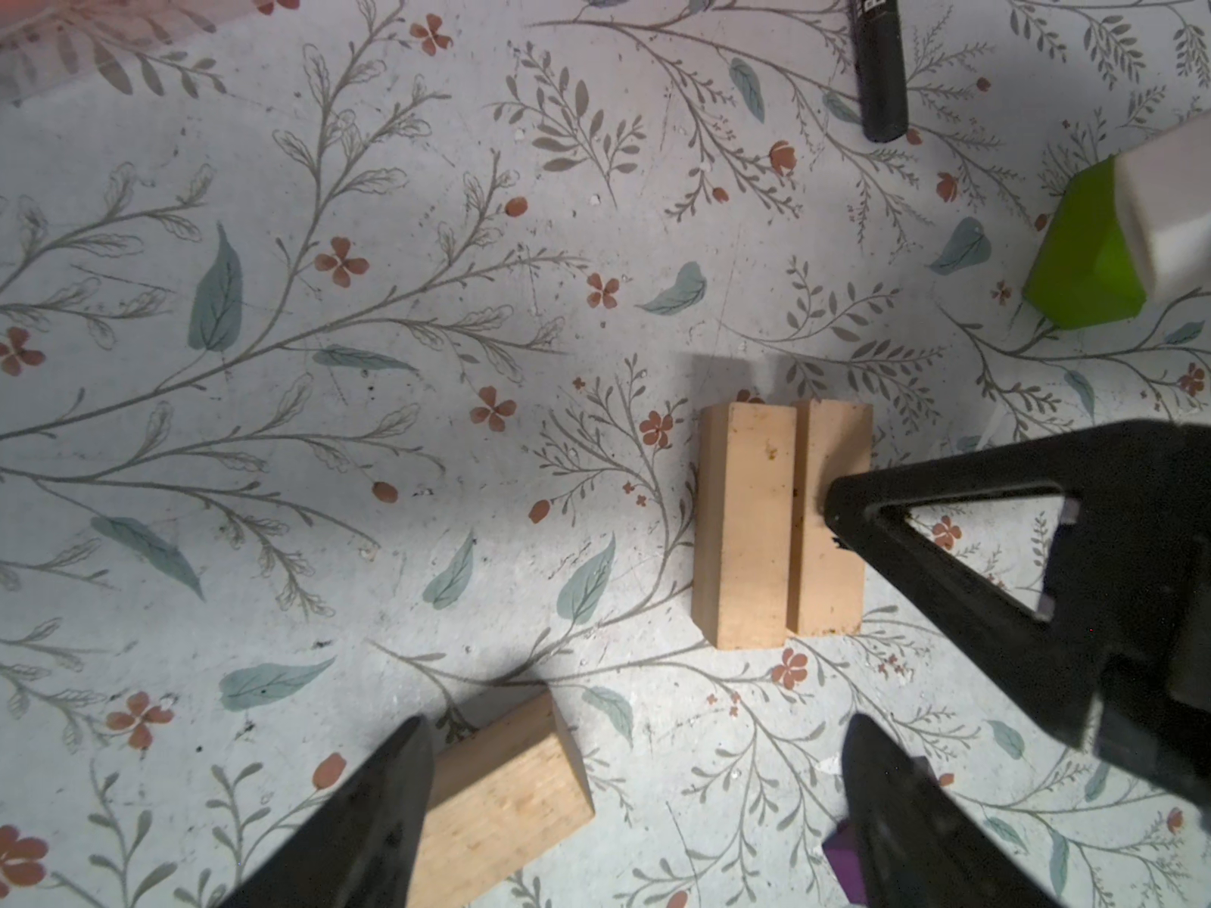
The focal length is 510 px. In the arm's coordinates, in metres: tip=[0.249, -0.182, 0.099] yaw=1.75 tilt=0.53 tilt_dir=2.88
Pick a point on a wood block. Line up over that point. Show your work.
Wood block: pixel (512, 802)
Spot straight below the gripper: (569, 612)
Offset right in the picture ≈ -0.020 m
Offset up in the picture ≈ -0.044 m
Picture right, in the arm's axes = (cos(yaw), sin(yaw)) = (cos(1.75), sin(1.75)) = (-0.178, 0.984)
Picture up, in the arm's axes = (-sin(yaw), cos(yaw)) = (-0.984, -0.178)
Move = offset right × picture right + offset up × picture up = -0.020 × (-0.178, 0.984) + (-0.044) × (-0.984, -0.178) = (0.047, -0.012) m
Goal = tip + move = (0.249, -0.182) + (0.047, -0.012) = (0.296, -0.194) m
Distance to move = √(0.047² + (-0.012)²) = 0.049 m
Already lined up (within 0.02 m)? 0.049 ≥ 0.02, so no
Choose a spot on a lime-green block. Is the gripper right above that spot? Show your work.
Lime-green block: pixel (1082, 285)
Spot straight below the gripper: (569, 612)
Offset right in the picture ≈ 0.205 m
Offset up in the picture ≈ 0.115 m
Picture right, in the arm's axes = (cos(yaw), sin(yaw)) = (cos(1.75), sin(1.75)) = (-0.178, 0.984)
Picture up, in the arm's axes = (-sin(yaw), cos(yaw)) = (-0.984, -0.178)
Move = offset right × picture right + offset up × picture up = 0.205 × (-0.178, 0.984) + 0.115 × (-0.984, -0.178) = (-0.150, 0.181) m
Goal = tip + move = (0.249, -0.182) + (-0.150, 0.181) = (0.099, -0.001) m
Distance to move = √((-0.150)² + 0.181²) = 0.235 m
Lined up (within 0.02 m)? 0.235 ≥ 0.02, so no
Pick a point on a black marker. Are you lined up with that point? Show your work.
Black marker: pixel (890, 86)
Spot straight below the gripper: (569, 612)
Offset right in the picture ≈ 0.121 m
Offset up in the picture ≈ 0.183 m
Picture right, in the arm's axes = (cos(yaw), sin(yaw)) = (cos(1.75), sin(1.75)) = (-0.178, 0.984)
Picture up, in the arm's axes = (-sin(yaw), cos(yaw)) = (-0.984, -0.178)
Move = offset right × picture right + offset up × picture up = 0.121 × (-0.178, 0.984) + 0.183 × (-0.984, -0.178) = (-0.202, 0.086) m
Goal = tip + move = (0.249, -0.182) + (-0.202, 0.086) = (0.047, -0.096) m
Distance to move = √((-0.202)² + 0.086²) = 0.220 m
Lined up (within 0.02 m)? 0.220 ≥ 0.02, so no
